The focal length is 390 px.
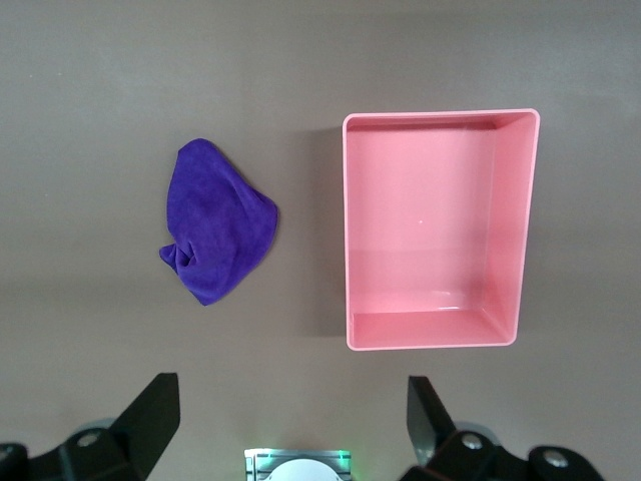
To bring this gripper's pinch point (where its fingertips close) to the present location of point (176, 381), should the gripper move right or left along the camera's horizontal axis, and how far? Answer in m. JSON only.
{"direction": "left", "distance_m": 0.047}

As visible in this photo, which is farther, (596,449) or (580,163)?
(596,449)

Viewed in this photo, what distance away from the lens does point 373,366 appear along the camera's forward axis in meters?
0.666

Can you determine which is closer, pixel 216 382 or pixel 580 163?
pixel 580 163

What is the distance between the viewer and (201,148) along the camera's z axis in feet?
1.841

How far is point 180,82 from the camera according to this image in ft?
1.793

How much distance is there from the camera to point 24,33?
0.529 m

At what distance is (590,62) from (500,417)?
592 mm

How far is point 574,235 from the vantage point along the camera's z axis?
0.604 m

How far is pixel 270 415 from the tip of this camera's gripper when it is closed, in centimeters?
59.3

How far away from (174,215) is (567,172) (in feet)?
1.946

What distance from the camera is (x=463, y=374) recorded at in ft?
2.201

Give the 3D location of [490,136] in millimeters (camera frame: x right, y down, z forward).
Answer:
(244, -154, 563)

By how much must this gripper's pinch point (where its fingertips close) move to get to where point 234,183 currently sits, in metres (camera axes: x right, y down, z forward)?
(-0.119, -0.145, 0.407)

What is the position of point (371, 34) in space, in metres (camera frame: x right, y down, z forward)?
(0.066, -0.285, 0.529)

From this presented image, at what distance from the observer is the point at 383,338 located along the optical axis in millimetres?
567

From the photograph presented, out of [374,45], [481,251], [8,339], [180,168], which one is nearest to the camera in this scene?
[374,45]

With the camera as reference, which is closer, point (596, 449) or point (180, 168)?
point (180, 168)

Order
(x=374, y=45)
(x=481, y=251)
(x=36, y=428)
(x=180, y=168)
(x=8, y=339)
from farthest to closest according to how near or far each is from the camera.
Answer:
(x=36, y=428), (x=8, y=339), (x=481, y=251), (x=180, y=168), (x=374, y=45)

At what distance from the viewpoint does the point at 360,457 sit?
0.719 meters

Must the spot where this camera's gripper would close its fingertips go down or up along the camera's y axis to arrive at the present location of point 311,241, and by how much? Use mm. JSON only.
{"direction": "up", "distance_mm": 61}

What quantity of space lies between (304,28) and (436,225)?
1.119 feet

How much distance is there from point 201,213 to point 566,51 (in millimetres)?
565

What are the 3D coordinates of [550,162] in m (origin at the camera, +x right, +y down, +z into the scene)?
(0.340, -0.118, 0.575)

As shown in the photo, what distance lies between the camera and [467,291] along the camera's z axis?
2.057 ft

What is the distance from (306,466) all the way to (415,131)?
23.89 inches

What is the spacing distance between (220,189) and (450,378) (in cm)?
49.8
